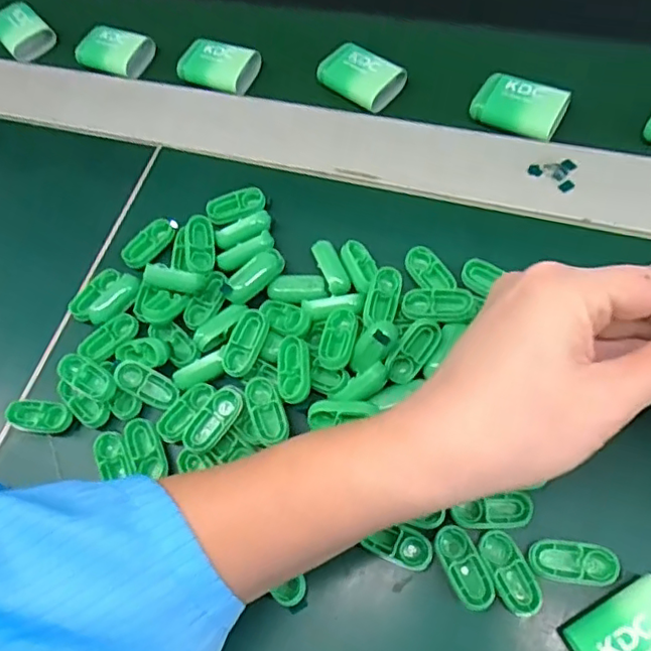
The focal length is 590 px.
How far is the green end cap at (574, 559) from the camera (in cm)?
24.4
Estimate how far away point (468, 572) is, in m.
0.25
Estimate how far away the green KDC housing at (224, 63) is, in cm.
40.5
